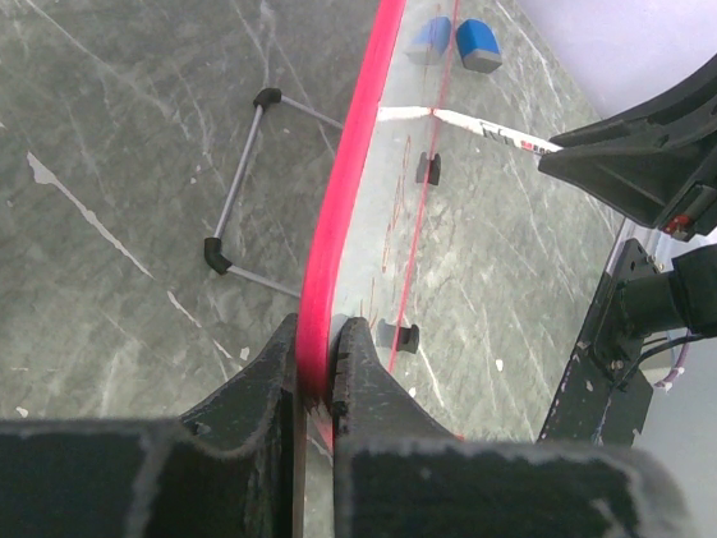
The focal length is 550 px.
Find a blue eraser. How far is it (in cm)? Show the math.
Location: (476, 41)
Opposite edges: (468, 19), (486, 71)
Size in the image = sqrt((486 - 468)^2 + (71 - 19)^2) = 55 px
Actual size ≈ 5.7 cm
Depth = focal length * actual size / size in the image = 550 * 5.7 / 55 = 57.0 cm
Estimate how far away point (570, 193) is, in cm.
63.6
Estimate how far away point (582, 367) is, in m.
0.554
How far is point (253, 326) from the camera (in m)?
0.364
